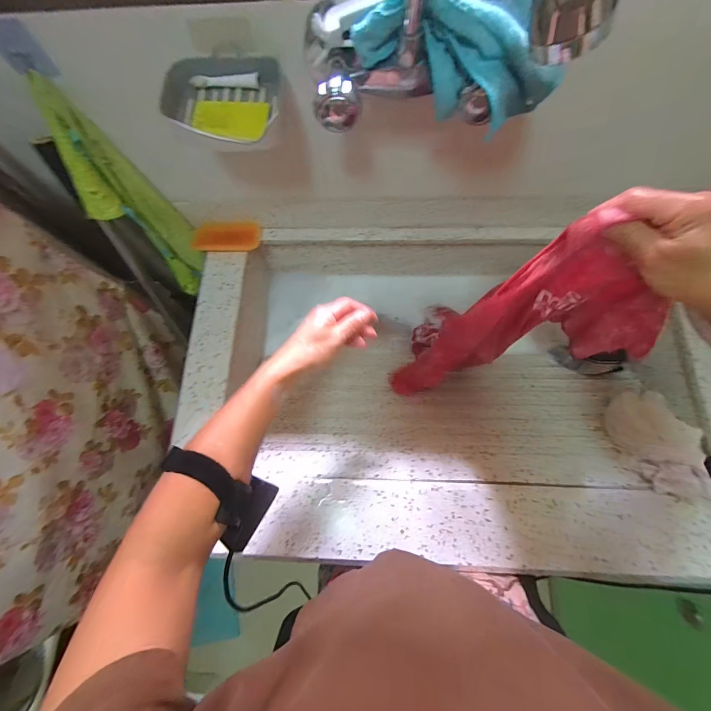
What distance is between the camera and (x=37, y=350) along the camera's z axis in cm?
44.9

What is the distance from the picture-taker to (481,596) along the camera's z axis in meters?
0.35

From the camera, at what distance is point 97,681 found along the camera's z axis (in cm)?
18.7

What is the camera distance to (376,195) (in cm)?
56.6

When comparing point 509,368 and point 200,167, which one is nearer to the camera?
point 200,167

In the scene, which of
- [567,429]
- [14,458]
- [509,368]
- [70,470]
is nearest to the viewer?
[14,458]

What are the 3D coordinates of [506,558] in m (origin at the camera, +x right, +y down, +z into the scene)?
(0.213, 0.285, 0.471)

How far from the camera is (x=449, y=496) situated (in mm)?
500

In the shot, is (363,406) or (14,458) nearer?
(14,458)

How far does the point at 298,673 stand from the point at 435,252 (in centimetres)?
68.9

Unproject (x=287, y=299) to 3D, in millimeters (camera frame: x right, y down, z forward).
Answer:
(-163, -134, 804)

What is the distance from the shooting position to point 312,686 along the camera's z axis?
0.821ft

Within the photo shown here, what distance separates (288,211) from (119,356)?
395 millimetres

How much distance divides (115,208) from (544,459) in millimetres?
796

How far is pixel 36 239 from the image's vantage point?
447 millimetres

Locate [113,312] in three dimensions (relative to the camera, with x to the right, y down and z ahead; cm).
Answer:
(-41.6, -7.5, 57.6)

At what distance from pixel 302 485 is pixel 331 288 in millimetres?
489

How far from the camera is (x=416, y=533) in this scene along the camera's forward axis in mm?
487

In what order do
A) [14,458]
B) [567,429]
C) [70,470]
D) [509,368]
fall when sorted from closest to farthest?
[14,458]
[70,470]
[567,429]
[509,368]

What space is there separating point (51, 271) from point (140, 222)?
173 mm

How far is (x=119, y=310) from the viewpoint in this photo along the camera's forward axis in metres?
0.59

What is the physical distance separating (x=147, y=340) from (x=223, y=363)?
19.1 centimetres

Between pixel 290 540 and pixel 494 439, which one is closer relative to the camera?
pixel 290 540
